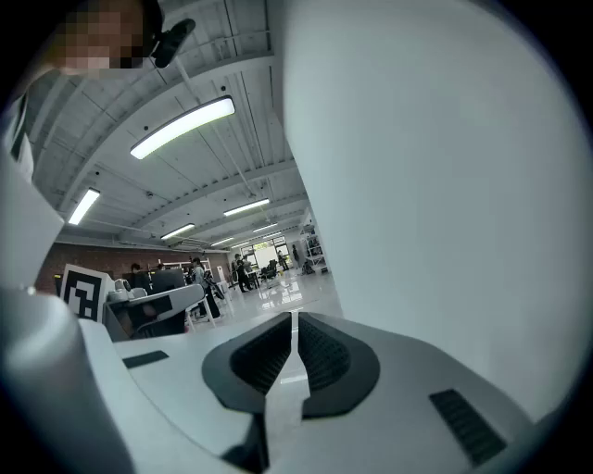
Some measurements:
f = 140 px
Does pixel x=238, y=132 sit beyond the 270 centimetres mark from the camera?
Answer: No
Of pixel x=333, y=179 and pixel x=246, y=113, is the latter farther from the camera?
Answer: Yes
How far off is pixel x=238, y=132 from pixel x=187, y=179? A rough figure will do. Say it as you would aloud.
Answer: One hundred forty-four centimetres
